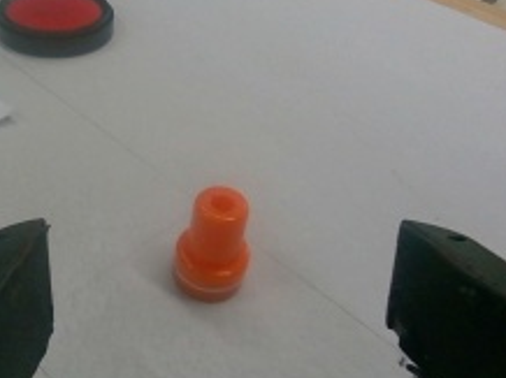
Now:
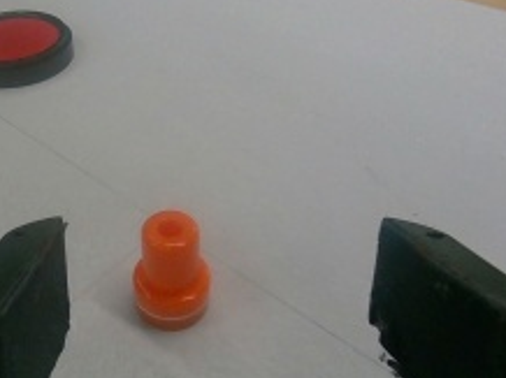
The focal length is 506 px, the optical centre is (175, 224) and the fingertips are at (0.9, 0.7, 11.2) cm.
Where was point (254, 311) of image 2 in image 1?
[285, 292]
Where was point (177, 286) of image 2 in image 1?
[220, 259]
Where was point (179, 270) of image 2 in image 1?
[225, 244]
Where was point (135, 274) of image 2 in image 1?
[179, 245]
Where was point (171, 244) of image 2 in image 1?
[222, 218]
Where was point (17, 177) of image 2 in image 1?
[58, 144]
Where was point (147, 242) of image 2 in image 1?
[199, 213]
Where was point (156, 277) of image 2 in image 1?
[201, 248]
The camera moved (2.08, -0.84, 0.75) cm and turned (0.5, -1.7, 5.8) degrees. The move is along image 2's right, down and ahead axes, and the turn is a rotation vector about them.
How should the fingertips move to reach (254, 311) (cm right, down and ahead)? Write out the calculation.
Same point in image 1: (285, 292)
Lens distortion: small
Without the rotation = (285, 292) rotated by (-0.5, 1.7, -5.8) degrees = (308, 285)
Disparity in x = 308 - 254 = 54 px
Pixels from centre = 308 - 175 = 133 px
Depth = (focal length * move right - pixels from centre * move ahead) / disparity = (506 * 2.08 - 133 * 0.75) / 54 = (1052.48 - 99.75) / 54 = 952.73 / 54 = 17.6 cm
Right of the camera = (x - centre x) * depth / focal length = (254 - 175) * 17.6 / 506 = 2.7 cm
Down from the camera = (y - centre y) * depth / focal length = (311 - 224) * 17.6 / 506 = 3.0 cm
Offset = (right, down, depth) - fingertips = (2.7, 3.0, 17.6) - (0.9, 0.7, 11.2) = (1.8, 2.3, 6.4) cm
Between the fingers? no
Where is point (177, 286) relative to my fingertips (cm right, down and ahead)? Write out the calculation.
Same point in image 1: (220, 259)
Lens distortion: small
Without the rotation = (220, 259) rotated by (-0.5, 1.7, -5.8) degrees = (239, 258)
Disparity in x = 239 - 177 = 62 px
Pixels from centre = 239 - 175 = 64 px
Depth = (focal length * move right - pixels from centre * move ahead) / disparity = (506 * 2.08 - 64 * 0.75) / 62 = (1052.48 - 48) / 62 = 1004.48 / 62 = 16.2 cm
Right of the camera = (x - centre x) * depth / focal length = (177 - 175) * 16.2 / 506 = 0.1 cm
Down from the camera = (y - centre y) * depth / focal length = (286 - 224) * 16.2 / 506 = 2.0 cm
Offset = (right, down, depth) - fingertips = (0.1, 2.0, 16.2) - (0.9, 0.7, 11.2) = (-0.8, 1.3, 5.0) cm
Between the fingers? no
